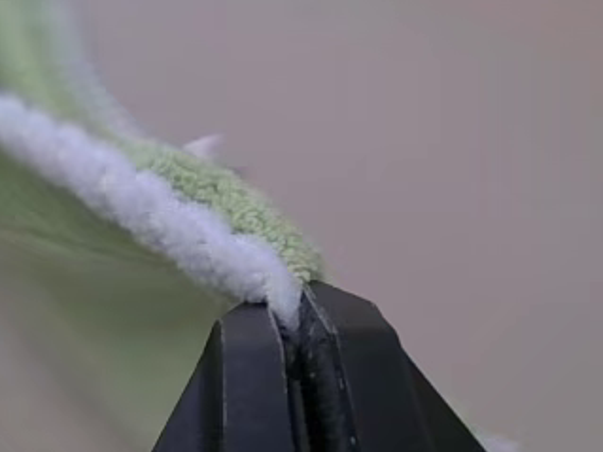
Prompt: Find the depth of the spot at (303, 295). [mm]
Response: 90 millimeters, roughly.

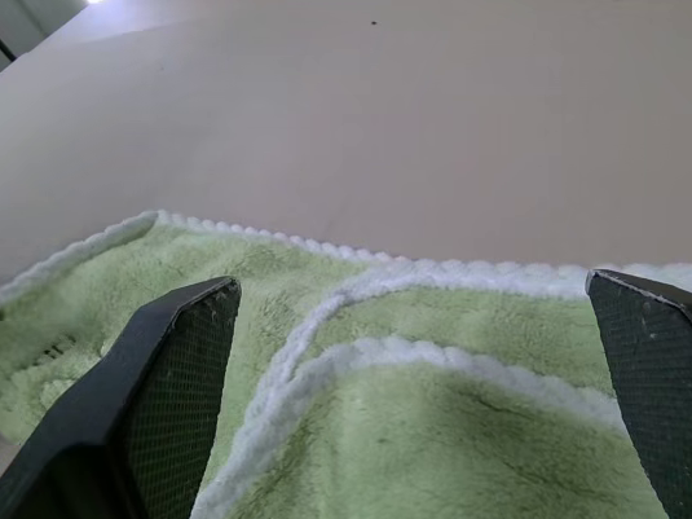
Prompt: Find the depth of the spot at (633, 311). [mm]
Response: 83 millimeters, roughly.

